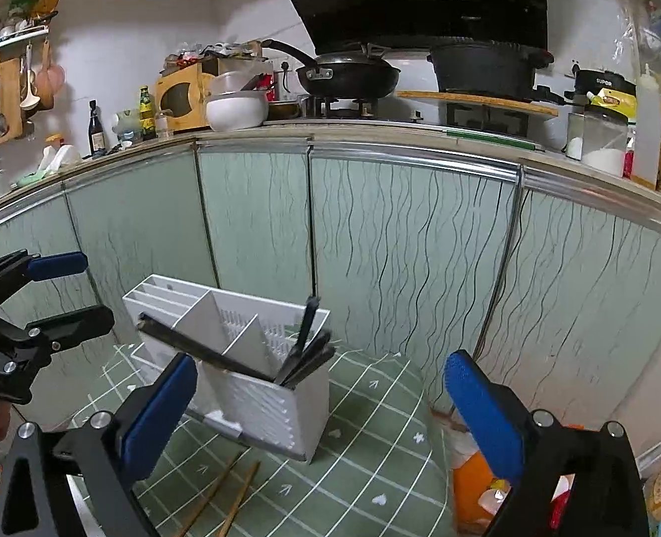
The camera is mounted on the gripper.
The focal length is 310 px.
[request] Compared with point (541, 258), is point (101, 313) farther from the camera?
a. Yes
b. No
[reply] b
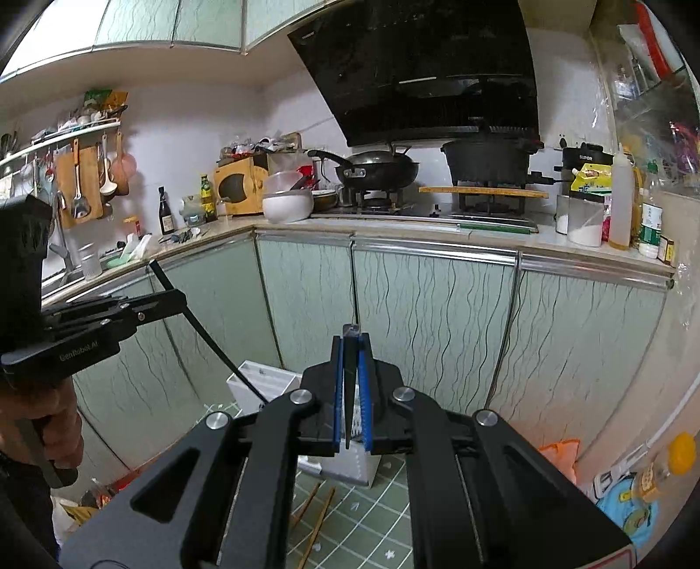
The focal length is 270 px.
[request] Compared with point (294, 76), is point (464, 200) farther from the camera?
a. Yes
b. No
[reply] b
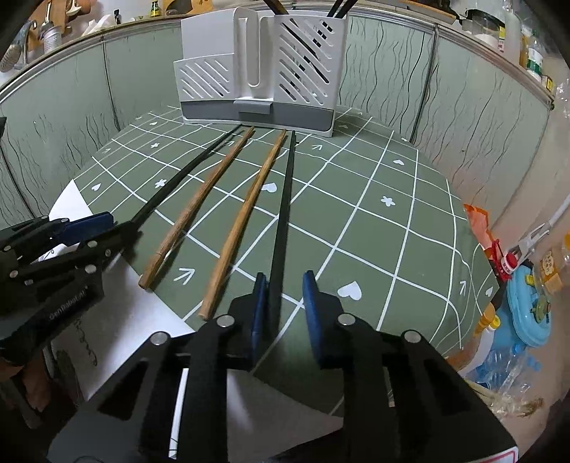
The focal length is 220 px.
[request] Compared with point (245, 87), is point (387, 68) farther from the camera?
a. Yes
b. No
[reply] a
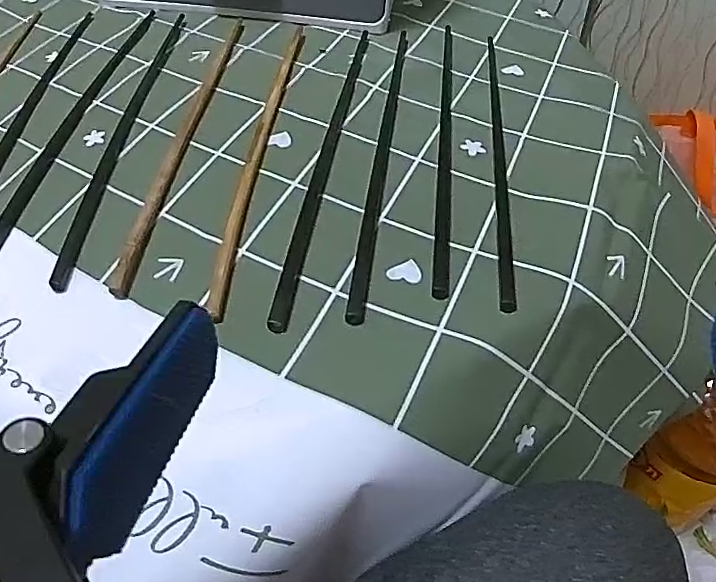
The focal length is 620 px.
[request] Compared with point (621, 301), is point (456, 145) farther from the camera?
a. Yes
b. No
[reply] a
